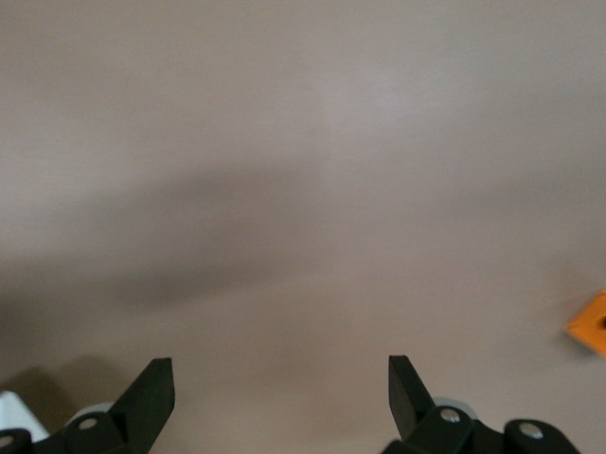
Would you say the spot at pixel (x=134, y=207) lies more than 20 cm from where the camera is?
yep
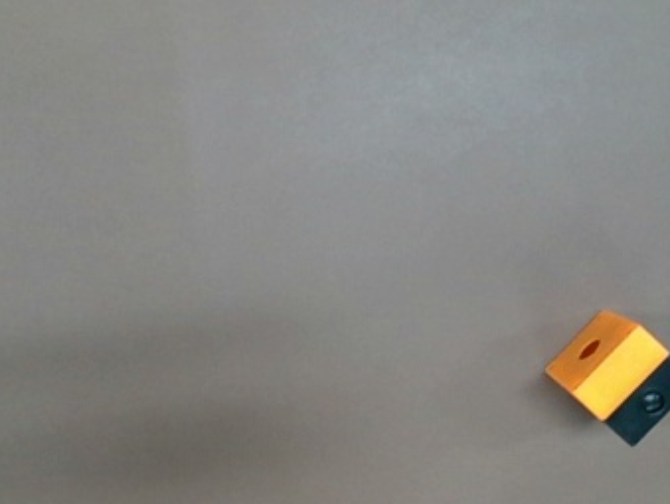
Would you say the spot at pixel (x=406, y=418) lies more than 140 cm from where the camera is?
nope
